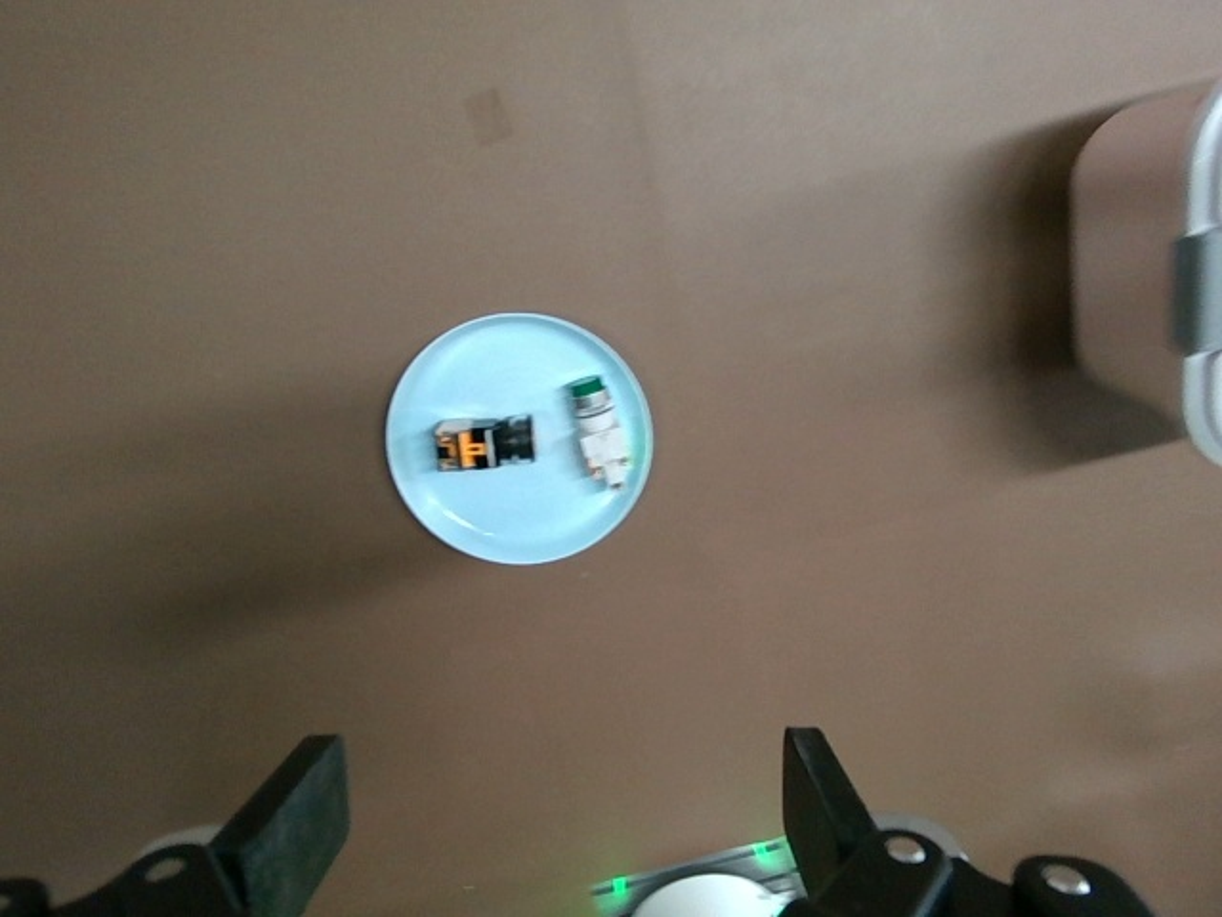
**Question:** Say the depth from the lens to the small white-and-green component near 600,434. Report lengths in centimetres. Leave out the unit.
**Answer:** 50.9

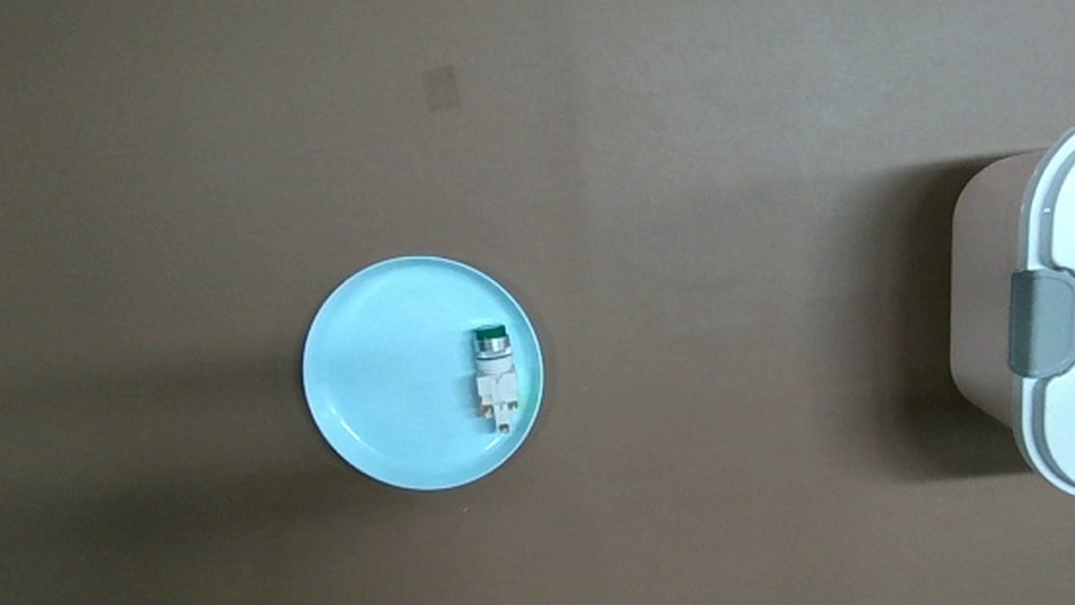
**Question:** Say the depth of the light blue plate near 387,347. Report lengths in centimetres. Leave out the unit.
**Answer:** 59.1

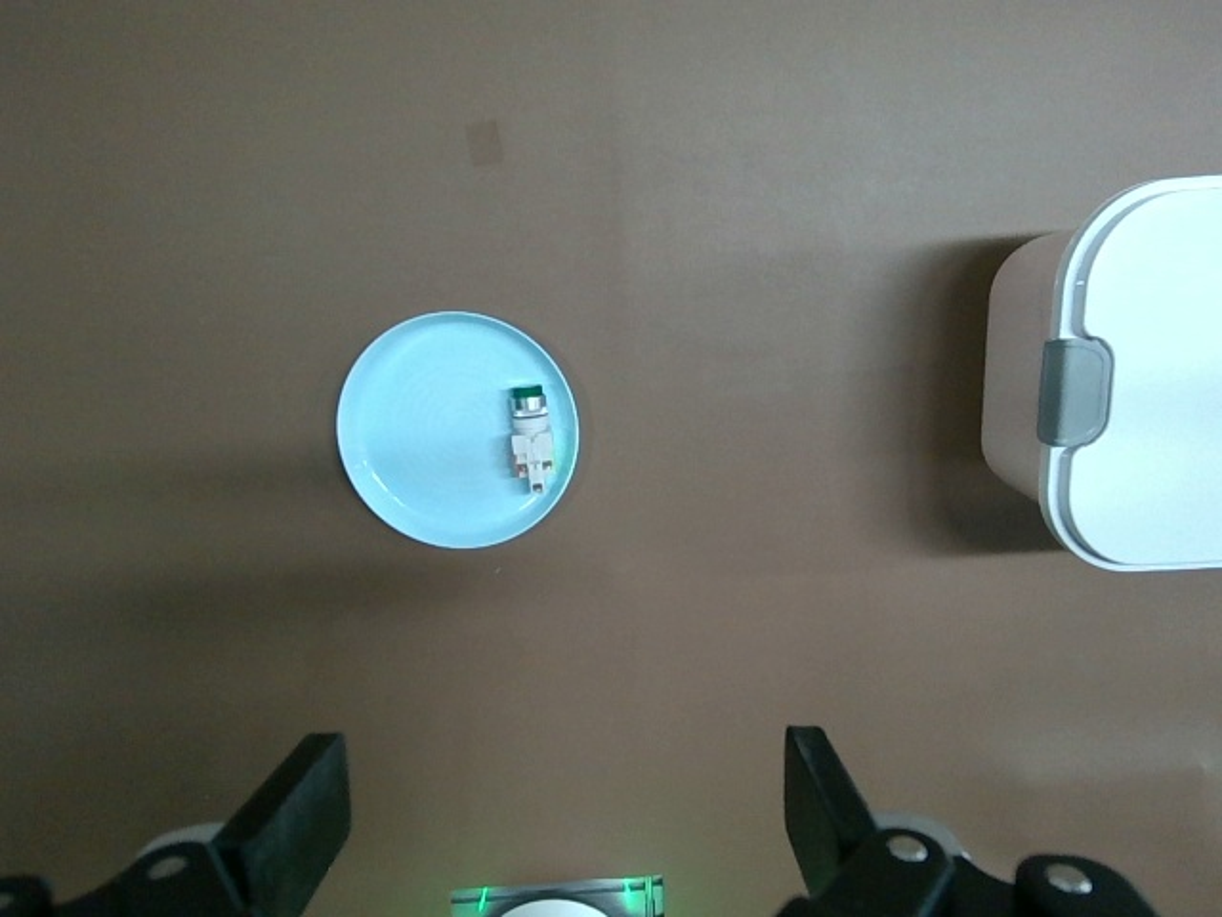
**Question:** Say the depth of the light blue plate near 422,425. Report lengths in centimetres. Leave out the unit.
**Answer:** 58.0

